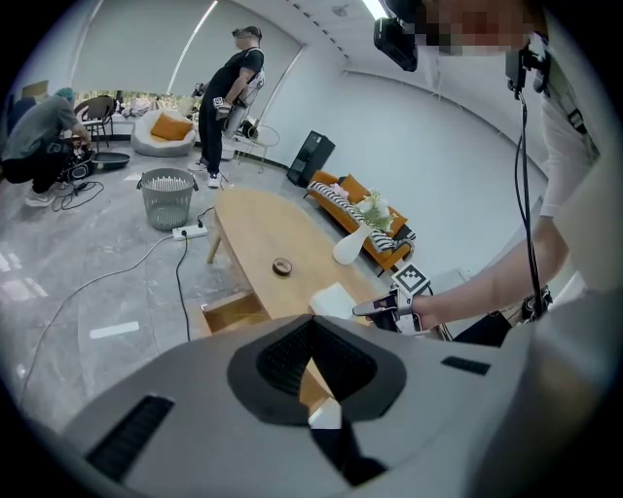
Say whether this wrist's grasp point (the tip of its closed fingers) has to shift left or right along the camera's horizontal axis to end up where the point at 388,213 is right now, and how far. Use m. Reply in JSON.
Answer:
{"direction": "right", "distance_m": 0.289}

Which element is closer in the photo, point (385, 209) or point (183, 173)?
point (385, 209)

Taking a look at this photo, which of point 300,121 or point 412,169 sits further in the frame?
point 300,121

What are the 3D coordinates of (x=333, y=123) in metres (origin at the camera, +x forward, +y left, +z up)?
(2.487, -0.473, 2.527)

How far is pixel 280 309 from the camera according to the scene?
341mm

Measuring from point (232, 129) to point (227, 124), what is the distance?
5.09 inches

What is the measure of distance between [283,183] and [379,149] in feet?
5.75

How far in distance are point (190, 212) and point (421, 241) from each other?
8.900 ft

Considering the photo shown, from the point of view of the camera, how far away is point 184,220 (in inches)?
31.85

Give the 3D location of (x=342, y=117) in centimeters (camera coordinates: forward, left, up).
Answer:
(234.5, -63.3, 256.8)

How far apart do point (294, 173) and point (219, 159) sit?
1633 mm

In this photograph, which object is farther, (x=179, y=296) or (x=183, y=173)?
(x=183, y=173)

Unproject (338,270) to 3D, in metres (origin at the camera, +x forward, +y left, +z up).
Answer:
(0.587, -0.113, -0.104)

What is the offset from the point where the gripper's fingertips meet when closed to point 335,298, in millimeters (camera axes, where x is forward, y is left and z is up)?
(278, -61, -92)

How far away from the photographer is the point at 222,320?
0.33 meters

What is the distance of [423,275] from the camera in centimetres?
27.8

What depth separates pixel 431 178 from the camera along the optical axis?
1.64 m

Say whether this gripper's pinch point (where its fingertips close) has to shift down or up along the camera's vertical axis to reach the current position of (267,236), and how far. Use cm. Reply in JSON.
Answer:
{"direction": "up", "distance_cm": 8.5}

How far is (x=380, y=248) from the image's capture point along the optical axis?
159.9cm

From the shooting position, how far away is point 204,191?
3.975ft

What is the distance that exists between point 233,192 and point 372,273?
66.65 inches

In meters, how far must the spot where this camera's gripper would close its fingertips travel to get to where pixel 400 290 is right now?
0.27

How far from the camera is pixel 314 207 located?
238.1 centimetres

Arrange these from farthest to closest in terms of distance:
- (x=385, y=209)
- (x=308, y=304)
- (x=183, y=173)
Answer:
(x=183, y=173)
(x=385, y=209)
(x=308, y=304)

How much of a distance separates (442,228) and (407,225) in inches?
19.96

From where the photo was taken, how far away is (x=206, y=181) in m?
1.34

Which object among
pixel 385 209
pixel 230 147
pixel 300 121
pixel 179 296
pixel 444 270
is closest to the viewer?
pixel 385 209
